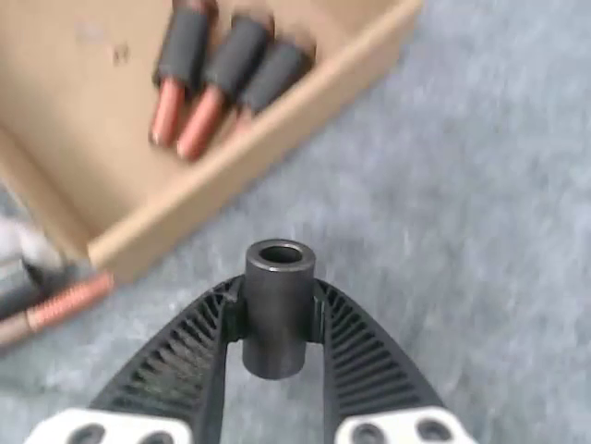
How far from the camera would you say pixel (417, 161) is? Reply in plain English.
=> 19.1 centimetres from the camera.
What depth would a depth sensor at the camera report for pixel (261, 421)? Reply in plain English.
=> Its depth is about 14.9 centimetres.
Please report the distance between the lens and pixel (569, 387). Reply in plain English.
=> Maybe 16.3 centimetres.
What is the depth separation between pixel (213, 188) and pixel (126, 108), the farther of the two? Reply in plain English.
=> By about 3.6 centimetres.
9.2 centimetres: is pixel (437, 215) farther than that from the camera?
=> Yes
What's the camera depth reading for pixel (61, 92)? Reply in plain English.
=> 18.1 centimetres, roughly.
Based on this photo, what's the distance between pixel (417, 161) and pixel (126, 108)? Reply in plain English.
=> approx 13.2 centimetres
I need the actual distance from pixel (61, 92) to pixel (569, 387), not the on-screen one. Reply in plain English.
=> 24.3 centimetres
